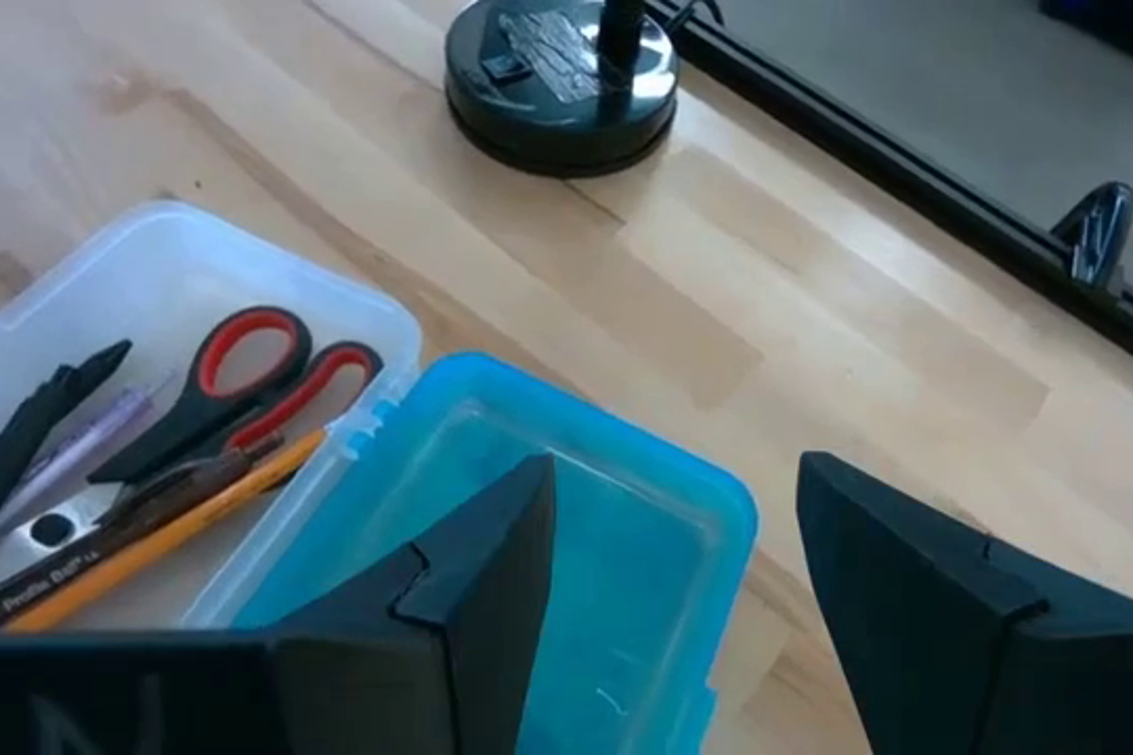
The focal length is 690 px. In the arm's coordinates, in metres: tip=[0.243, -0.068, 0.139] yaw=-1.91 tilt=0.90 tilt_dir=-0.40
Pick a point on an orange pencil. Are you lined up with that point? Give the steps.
Orange pencil: at (112, 573)
Going straight down, the gripper lands at: (625, 650)
Gap right in the picture ~ -0.164 m
Gap up in the picture ~ 0.015 m
Picture right, in the arm's axes = (cos(yaw), sin(yaw)) = (cos(-1.91), sin(-1.91)) = (-0.333, -0.943)
Picture up, in the arm's axes = (-sin(yaw), cos(yaw)) = (0.943, -0.333)
Move = gap right * picture right + gap up * picture up = -0.164 * (-0.333, -0.943) + 0.015 * (0.943, -0.333) = (0.069, 0.150) m
Goal = tip + move = (0.243, -0.068) + (0.069, 0.150) = (0.312, 0.082) m
Distance to move = sqrt(0.069**2 + 0.150**2) = 0.165 m
Lined up (within 0.02 m)? 0.165 >= 0.02, so no
